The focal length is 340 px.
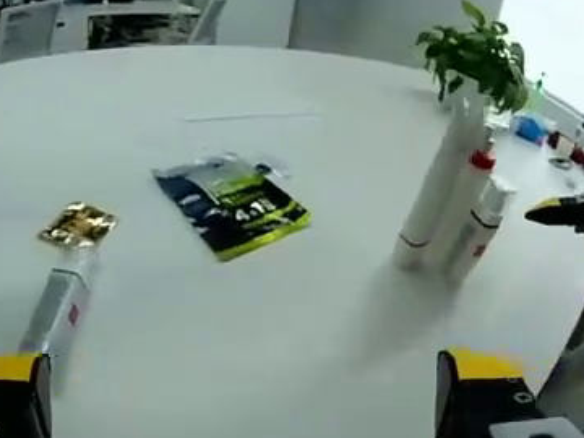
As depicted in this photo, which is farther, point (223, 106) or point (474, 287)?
point (223, 106)

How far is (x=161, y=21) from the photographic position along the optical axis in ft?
8.80

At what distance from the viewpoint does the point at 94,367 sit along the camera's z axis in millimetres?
196

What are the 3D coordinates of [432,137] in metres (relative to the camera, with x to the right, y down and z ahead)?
(0.318, -0.176, 0.709)

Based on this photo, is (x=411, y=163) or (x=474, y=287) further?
(x=411, y=163)

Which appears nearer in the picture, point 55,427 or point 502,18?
point 55,427

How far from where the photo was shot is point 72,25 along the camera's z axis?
5.290 feet

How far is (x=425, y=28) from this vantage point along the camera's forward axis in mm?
2380

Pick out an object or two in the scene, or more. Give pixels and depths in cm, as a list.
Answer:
- dark green packet [234,206]: 36.6 cm
- gold sachet [77,226]: 29.0 cm
- potted plant [476,55]: 80.5 cm
- silver-white tube [57,309]: 19.3 cm

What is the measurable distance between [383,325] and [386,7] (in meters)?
3.15

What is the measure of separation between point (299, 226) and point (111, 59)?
0.77 metres

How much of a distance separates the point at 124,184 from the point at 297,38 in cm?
388.5

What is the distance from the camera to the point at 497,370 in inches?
3.28

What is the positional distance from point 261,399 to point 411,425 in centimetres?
11.5

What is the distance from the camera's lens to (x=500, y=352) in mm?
279

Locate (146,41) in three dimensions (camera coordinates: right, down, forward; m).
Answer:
(-1.388, -1.754, 2.834)

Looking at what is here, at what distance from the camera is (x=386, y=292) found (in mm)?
317

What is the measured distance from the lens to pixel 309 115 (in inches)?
25.02
